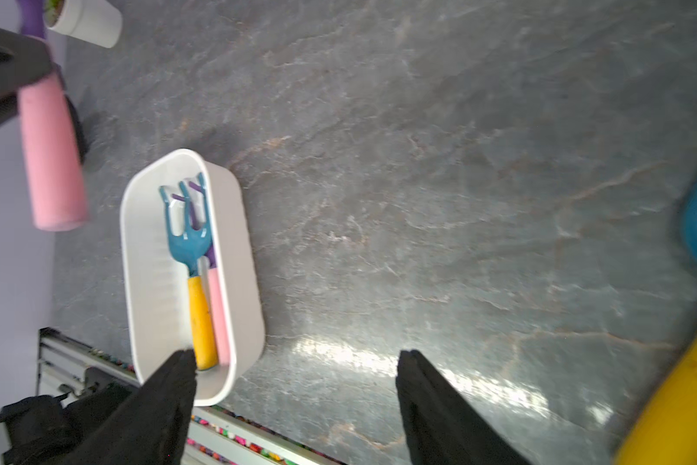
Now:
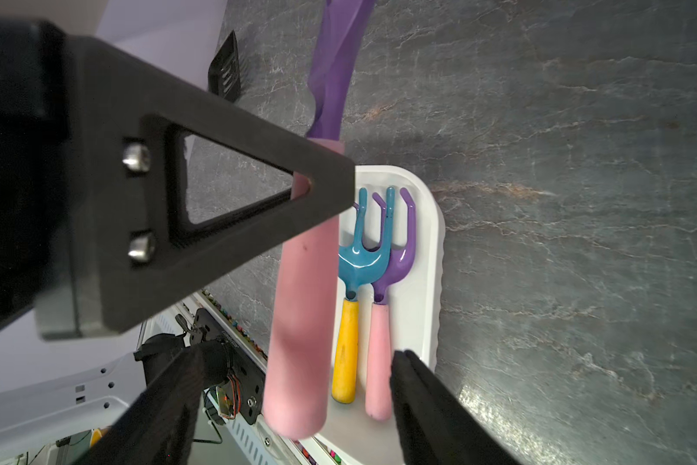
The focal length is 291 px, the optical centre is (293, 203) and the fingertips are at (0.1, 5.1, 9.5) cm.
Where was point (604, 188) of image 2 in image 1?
[310, 121]
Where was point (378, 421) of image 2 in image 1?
[227, 365]
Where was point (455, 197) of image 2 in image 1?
[243, 163]
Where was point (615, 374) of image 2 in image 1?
[345, 237]
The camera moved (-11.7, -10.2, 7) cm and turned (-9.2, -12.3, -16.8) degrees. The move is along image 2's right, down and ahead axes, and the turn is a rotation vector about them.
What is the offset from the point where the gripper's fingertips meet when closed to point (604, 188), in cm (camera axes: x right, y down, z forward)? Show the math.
Match in image 1: (310, 121)
Lens distortion: small
Without the rotation = (310, 121) rotated by (9.2, 12.3, 16.8) degrees = (410, 82)
Disparity in x = 410 - 604 = -194 px
Pixels from centre = 410 - 293 = 117 px
Depth = (focal length * move right - pixels from centre * move ahead) / disparity = (291 * (-11.7) - 117 * 7) / (-194) = (-3404.7 - 819) / (-194) = -4223.7 / (-194) = 21.8 cm
Right of the camera = (x - centre x) * depth / focal length = (604 - 293) * 21.8 / 291 = 23.3 cm
Down from the camera = (y - centre y) * depth / focal length = (188 - 203) * 21.8 / 291 = -1.1 cm
From the fingertips = (right, down, depth) - fingertips = (23.3, -1.1, 21.8) - (0.1, 5.1, 9.5) = (23.2, -6.2, 12.3) cm
Between the fingers? no
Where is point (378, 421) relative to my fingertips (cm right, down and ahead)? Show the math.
Match in image 1: (227, 365)
Lens distortion: small
Without the rotation = (227, 365) rotated by (9.2, 12.3, 16.8) degrees = (259, 290)
Disparity in y = 290 - 421 = -131 px
Pixels from centre = 290 - 203 = 87 px
Depth = (focal length * move down - pixels from centre * move ahead) / disparity = (291 * (-10.2) - 87 * 7) / (-131) = (-2968.2 - 609) / (-131) = -3577.2 / (-131) = 27.3 cm
Right of the camera ~ 8.0 cm
Down from the camera ~ 19.0 cm
From the fingertips = (right, down, depth) - fingertips = (8.0, 19.0, 27.3) - (0.1, 5.1, 9.5) = (7.9, 13.9, 17.8) cm
Between the fingers? no
